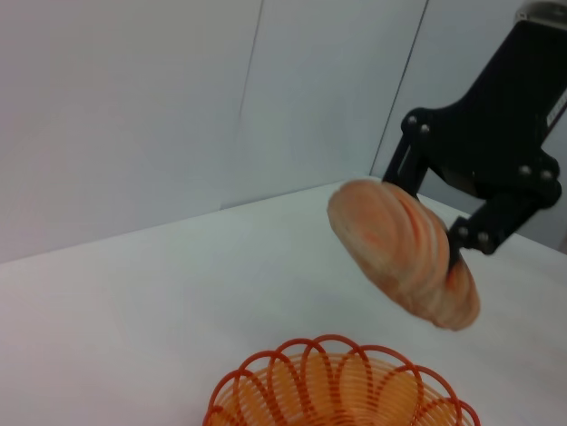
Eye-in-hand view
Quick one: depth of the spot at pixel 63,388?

33.6 centimetres

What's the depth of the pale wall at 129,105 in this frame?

47.3 centimetres

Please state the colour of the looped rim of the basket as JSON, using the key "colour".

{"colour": "orange-red"}

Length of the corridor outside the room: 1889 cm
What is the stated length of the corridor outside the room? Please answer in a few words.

1889 cm

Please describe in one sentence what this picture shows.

A black gripper holds an elongated, bread-like item above a white surface, near a woven basket with a looped rim, with pale panels in the background.

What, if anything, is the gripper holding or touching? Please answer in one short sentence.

The gripper is holding an elongated, light orange-brown item that resembles a bread roll.

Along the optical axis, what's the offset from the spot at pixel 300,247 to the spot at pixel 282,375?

-27.1 centimetres

